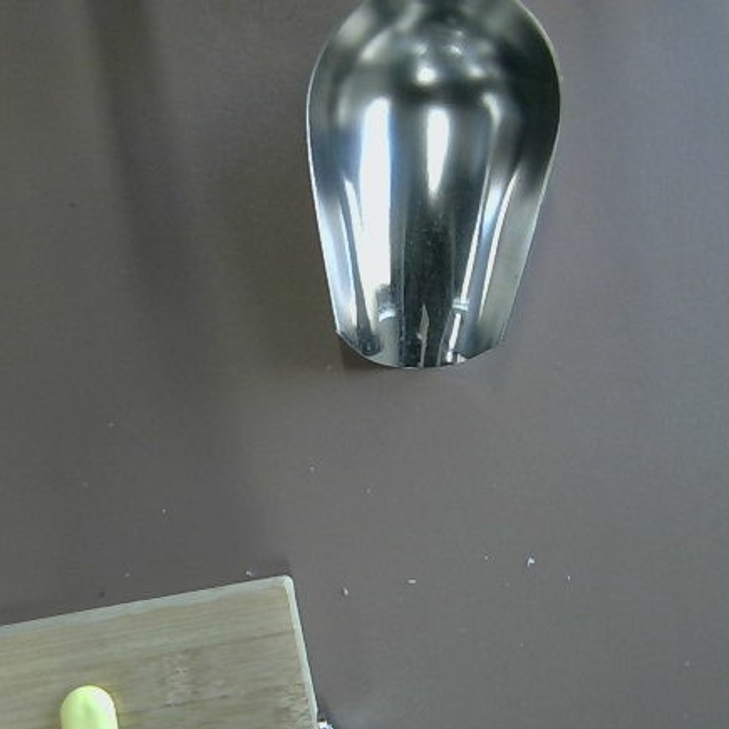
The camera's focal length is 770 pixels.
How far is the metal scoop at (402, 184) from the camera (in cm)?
30.1
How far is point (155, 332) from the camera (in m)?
0.34
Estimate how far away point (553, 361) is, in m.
0.33
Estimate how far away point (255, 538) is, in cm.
33.9
